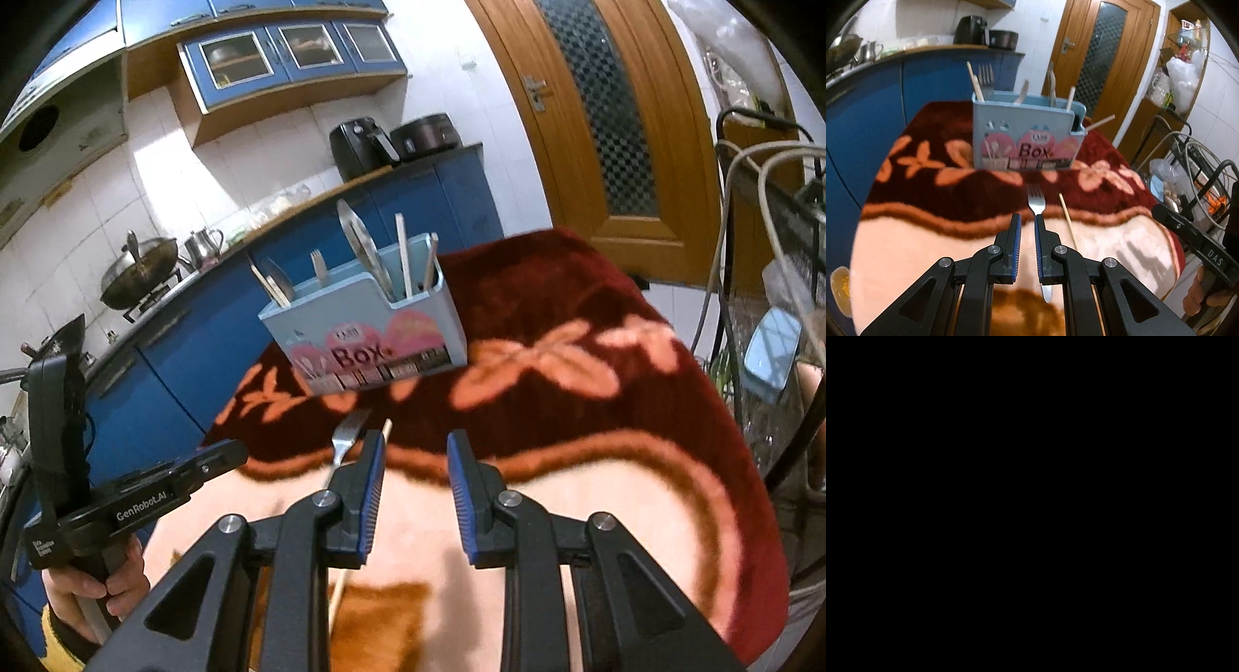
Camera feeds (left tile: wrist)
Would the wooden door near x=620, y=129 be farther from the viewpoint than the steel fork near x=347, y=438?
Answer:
Yes
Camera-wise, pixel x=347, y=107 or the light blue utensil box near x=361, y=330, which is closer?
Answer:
The light blue utensil box near x=361, y=330
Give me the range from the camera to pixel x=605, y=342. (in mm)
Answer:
~244 mm
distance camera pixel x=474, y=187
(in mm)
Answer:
~1348 mm
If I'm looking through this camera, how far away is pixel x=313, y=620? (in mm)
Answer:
~42 mm
